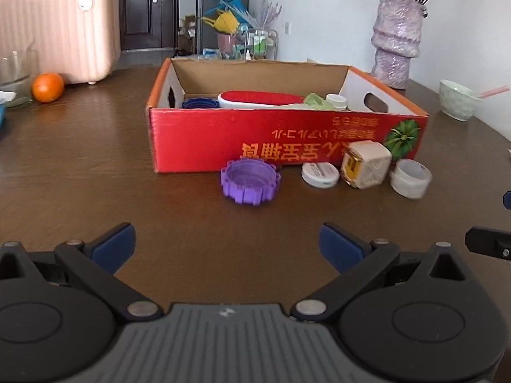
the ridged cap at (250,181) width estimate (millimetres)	53
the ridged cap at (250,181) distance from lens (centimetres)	26.2
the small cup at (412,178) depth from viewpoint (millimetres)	261
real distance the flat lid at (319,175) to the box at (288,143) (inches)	1.9
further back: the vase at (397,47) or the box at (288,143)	vase
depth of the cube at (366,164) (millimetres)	268
